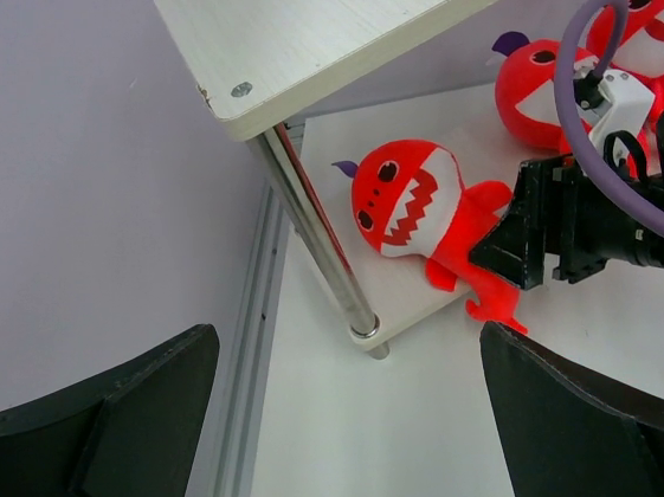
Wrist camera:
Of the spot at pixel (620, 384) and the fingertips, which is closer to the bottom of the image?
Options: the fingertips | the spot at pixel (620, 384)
the spot at pixel (620, 384)

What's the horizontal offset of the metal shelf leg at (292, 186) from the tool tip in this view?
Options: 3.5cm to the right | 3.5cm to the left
3.5cm to the left

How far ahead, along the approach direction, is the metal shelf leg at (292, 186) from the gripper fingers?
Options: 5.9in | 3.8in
5.9in

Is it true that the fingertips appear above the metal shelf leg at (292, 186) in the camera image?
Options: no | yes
no

